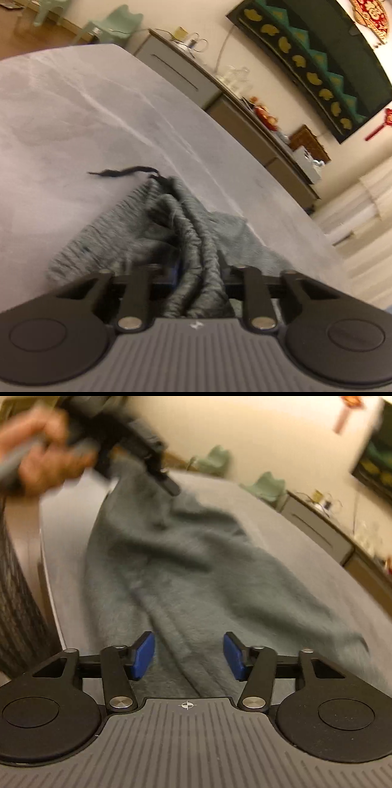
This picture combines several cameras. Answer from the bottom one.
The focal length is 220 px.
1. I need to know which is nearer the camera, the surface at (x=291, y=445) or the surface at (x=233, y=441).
The surface at (x=291, y=445).
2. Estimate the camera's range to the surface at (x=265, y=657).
About 8.9 cm.
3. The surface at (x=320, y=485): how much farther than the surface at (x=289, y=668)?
About 140.6 cm.
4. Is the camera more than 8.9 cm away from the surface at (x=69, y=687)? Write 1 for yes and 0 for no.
0
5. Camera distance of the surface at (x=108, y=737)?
About 4.6 cm.
